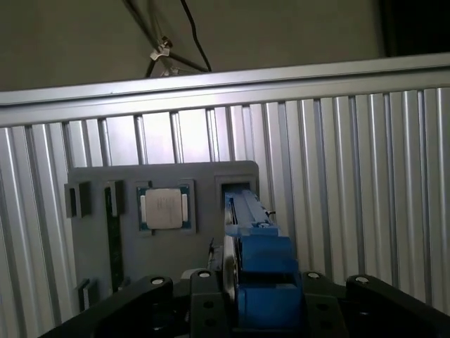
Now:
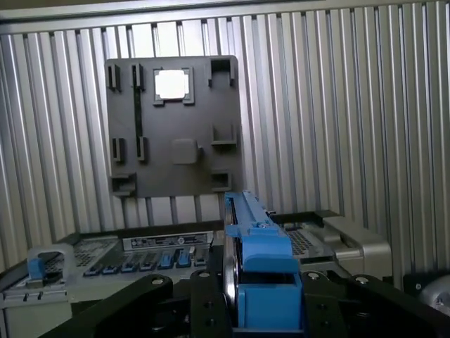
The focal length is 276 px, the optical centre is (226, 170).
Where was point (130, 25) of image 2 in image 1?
[104, 118]
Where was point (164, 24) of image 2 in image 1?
[152, 116]
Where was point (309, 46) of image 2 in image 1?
[360, 143]
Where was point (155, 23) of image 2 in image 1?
[140, 114]
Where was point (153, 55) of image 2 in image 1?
[137, 160]
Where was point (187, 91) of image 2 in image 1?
[186, 218]
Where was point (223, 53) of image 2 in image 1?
[237, 158]
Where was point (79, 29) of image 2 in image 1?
[30, 125]
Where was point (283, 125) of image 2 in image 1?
[320, 254]
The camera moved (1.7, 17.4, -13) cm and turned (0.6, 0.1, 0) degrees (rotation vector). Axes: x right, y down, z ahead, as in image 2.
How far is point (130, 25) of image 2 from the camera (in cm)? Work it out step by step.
Same point in image 1: (104, 118)
Lens distortion: small
Without the rotation = (104, 118) rotated by (-0.6, -0.1, 0) degrees = (104, 121)
Disparity in y = 121 - 25 = 96 px
Pixels from centre = 121 - 170 = -49 px
Depth = (focal length * move down - pixels from centre * move ahead) / disparity = (276 * 17.4 - (-49) * (-13)) / 96 = (4802.4 - 637) / 96 = 4165.4 / 96 = 43.4 cm
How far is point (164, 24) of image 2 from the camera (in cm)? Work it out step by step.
Same point in image 1: (152, 116)
Lens distortion: small
Without the rotation = (152, 116) rotated by (-0.6, -0.1, 0) degrees = (152, 119)
Disparity in y = 119 - 24 = 95 px
Pixels from centre = 119 - 170 = -51 px
Depth = (focal length * move down - pixels from centre * move ahead) / disparity = (276 * 17.4 - (-51) * (-13)) / 95 = (4802.4 - 663) / 95 = 4139.4 / 95 = 43.6 cm
